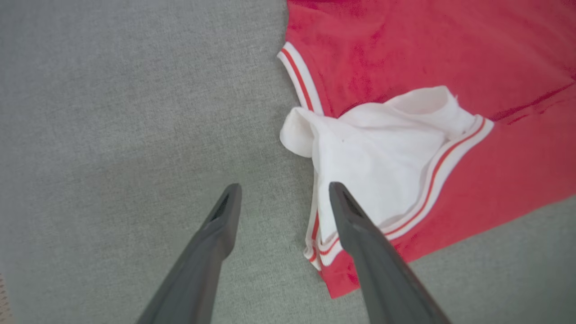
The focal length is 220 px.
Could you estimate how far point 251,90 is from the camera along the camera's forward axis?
195 millimetres

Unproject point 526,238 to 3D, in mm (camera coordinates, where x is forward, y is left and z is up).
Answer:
(186, -212, -72)

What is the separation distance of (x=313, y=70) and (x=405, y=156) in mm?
101

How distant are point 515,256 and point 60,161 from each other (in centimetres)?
41.7

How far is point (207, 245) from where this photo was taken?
73mm

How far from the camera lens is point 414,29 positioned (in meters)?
0.192

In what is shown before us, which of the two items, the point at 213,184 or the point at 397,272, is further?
the point at 213,184

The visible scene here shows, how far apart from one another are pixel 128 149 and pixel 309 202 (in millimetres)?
167

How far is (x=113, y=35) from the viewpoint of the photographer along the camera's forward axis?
19.5 cm

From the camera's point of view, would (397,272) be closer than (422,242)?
Yes

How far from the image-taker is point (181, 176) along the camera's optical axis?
19.4 centimetres

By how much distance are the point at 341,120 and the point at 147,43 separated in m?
0.184

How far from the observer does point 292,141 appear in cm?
18.3

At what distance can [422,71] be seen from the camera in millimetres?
192

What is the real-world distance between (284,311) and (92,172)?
0.682 ft

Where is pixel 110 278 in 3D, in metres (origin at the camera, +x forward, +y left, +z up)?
(0.185, 0.153, -0.105)

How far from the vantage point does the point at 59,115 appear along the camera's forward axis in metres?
0.193

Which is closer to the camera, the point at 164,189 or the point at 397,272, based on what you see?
the point at 397,272

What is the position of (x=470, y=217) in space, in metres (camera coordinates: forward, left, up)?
(0.188, -0.158, -0.053)

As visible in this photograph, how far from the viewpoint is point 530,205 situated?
18.6cm

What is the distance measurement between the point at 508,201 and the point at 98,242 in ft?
1.187
